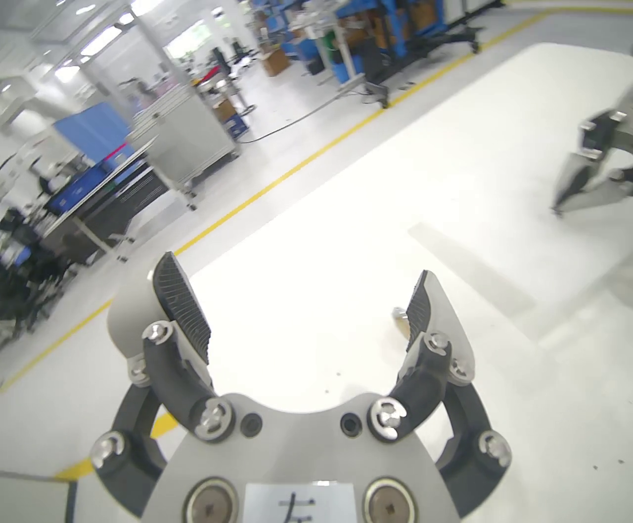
does the spot at pixel (407,32) sit closer to the lens than the spot at pixel (291,51) does
Answer:
Yep
Out of the spot at pixel (268,10) and the spot at pixel (229,22), which one is the farther away?
Answer:
The spot at pixel (229,22)
Depth-wise, how much farther is the spot at pixel (391,109) than the spot at pixel (487,158)?
Answer:
Around 1.65 m
